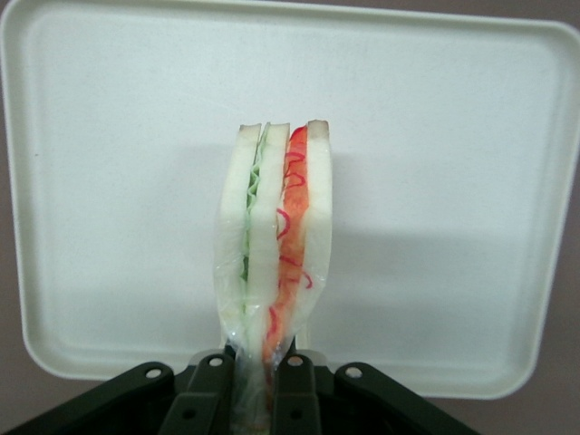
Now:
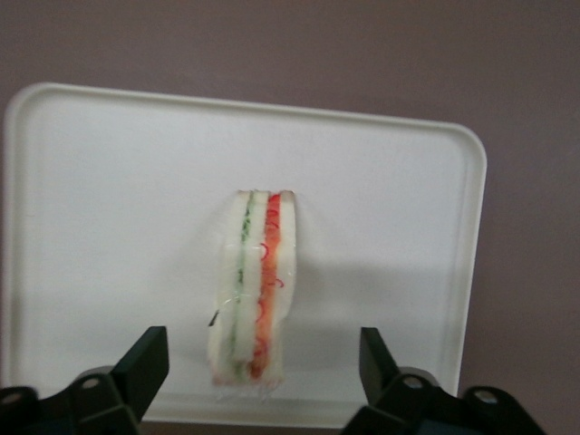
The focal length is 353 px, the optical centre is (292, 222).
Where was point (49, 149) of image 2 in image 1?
[51, 72]
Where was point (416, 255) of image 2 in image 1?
[491, 194]
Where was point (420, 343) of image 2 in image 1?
[490, 299]
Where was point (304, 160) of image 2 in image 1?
[356, 78]
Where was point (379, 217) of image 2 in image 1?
[447, 149]
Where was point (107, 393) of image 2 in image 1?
on the gripper
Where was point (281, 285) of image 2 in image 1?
moved
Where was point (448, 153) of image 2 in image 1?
[539, 64]
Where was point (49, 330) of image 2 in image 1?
[68, 284]
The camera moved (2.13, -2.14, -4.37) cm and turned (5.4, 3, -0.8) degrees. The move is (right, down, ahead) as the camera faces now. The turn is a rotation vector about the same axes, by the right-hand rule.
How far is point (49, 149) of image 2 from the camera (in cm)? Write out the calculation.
Match in image 1: (51, 72)
Lens distortion: small
Without the rotation = (51, 72) rotated by (-5.4, -3, 0.8) degrees = (34, 102)
Disparity in y = 102 - 149 = -47 px
Pixels from centre = 102 - 222 = -120 px
Depth = (focal length * move down - pixels from centre * move ahead) / disparity = (353 * (-2.14) - (-120) * (-4.37)) / (-47) = (-755.42 - 524.4) / (-47) = -1279.82 / (-47) = 27.2 cm
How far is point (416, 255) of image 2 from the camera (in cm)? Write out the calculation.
Match in image 1: (491, 194)
Lens distortion: small
Without the rotation = (491, 194) rotated by (-5.4, -3, 0.8) degrees = (467, 230)
Disparity in x = 467 - 416 = 51 px
Pixels from centre = 467 - 292 = 175 px
Depth = (focal length * move right - pixels from centre * move ahead) / disparity = (353 * 2.13 - 175 * (-4.37)) / 51 = (751.89 - (-764.75)) / 51 = 1516.64 / 51 = 29.7 cm
